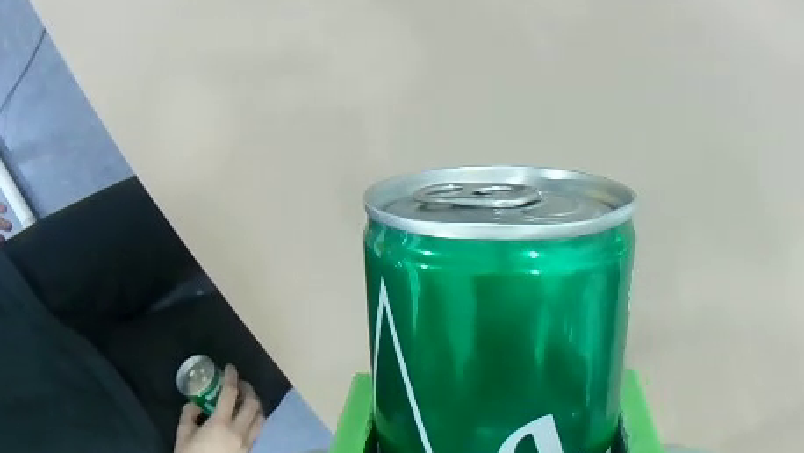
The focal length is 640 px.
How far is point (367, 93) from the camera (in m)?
0.422
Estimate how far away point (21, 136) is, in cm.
153.6
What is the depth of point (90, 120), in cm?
146.7
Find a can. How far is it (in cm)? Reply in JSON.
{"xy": [497, 267], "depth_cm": 10.0}
